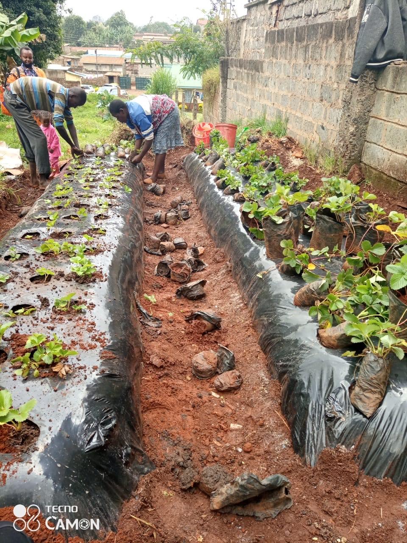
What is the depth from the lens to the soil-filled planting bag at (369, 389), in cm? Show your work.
Opposite edges: (386, 358), (364, 416)
Actual size across the line of sight ~ 31.3 cm
Size in the image = sqrt((386 - 364)**2 + (416 - 358)**2) = 62 px
Focal length ~ 360 px
Distance from the camera = focal length * actual size / size in the image = 360 * 31.3 / 62 = 181.7 cm
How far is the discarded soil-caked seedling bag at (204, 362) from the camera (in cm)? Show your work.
Opposite edges: (204, 350), (204, 378)
Actual size across the line of sight ~ 21.7 cm
Size in the image = 378 - 350 = 28 px
Distance from the camera = focal length * actual size / size in the image = 360 * 21.7 / 28 = 279.0 cm
